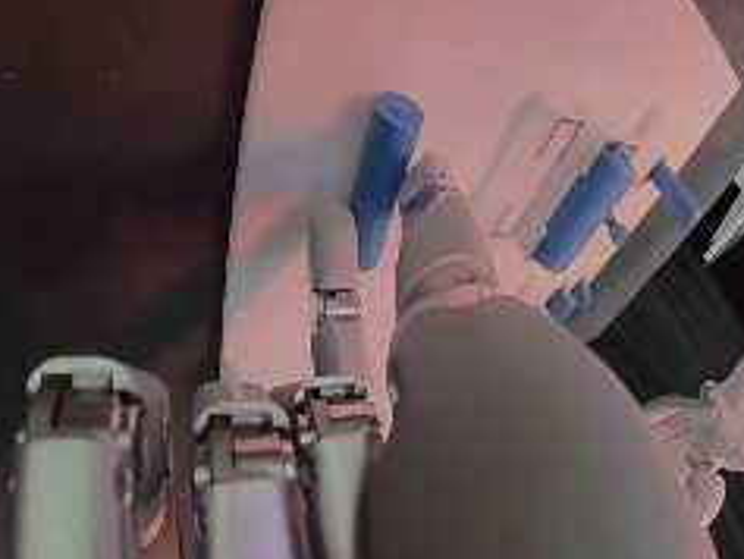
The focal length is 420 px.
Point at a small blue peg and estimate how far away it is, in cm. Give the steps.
Location: (384, 174)
Edge pixels: (362, 267), (401, 96)
Size in pixels = sqrt((401 - 362)^2 + (267 - 96)^2) = 175 px
Real size: about 5.2 cm
Depth = focal length * real size / size in pixels = 420 * 5.2 / 175 = 12.5 cm
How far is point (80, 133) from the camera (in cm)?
7.2
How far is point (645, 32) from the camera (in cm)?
15.8
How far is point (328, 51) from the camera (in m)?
0.093
